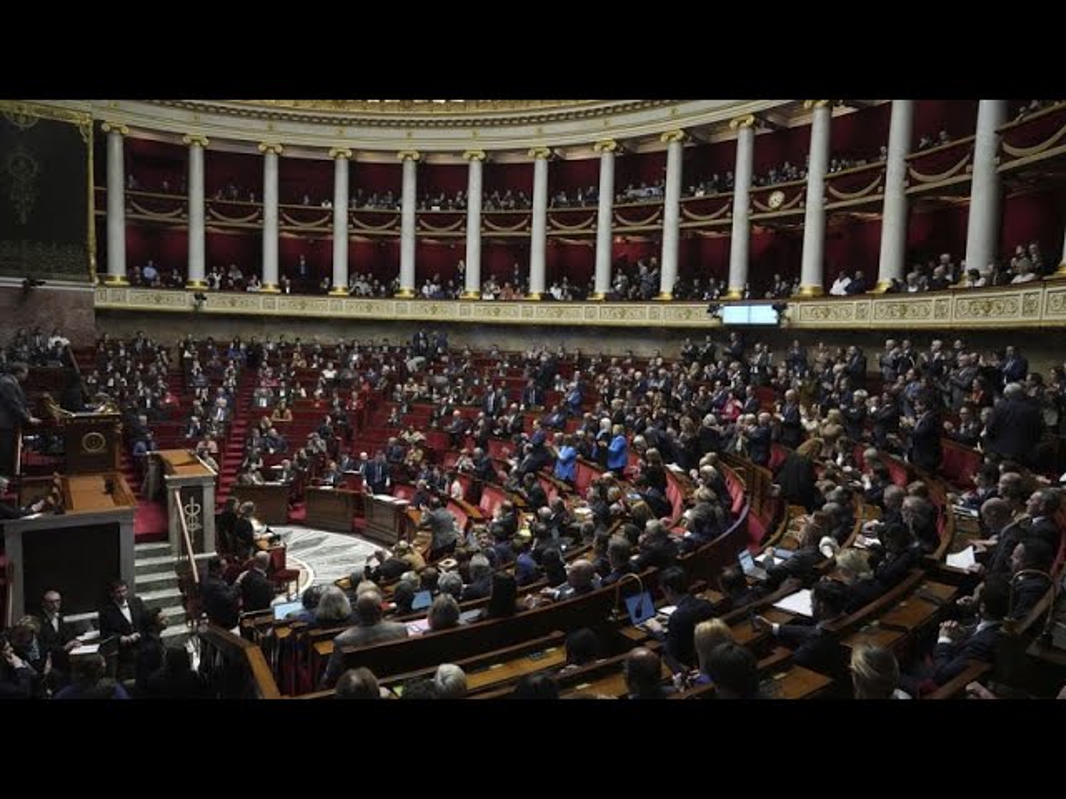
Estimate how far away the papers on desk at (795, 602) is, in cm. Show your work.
Edges: (774, 603), (812, 603)
True span ~ 28.3 cm
Apparent span = 812 - 774 = 38 px
Focal length ~ 720 px
Depth = focal length * true span / apparent span = 720 * 28.3 / 38 = 536.2 cm
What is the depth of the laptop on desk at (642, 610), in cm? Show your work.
Edges: (634, 594), (644, 623)
True span ~ 22.7 cm
Apparent span = sqrt((644 - 634)**2 + (623 - 594)**2) = 31 px
Depth = focal length * true span / apparent span = 720 * 22.7 / 31 = 527.2 cm
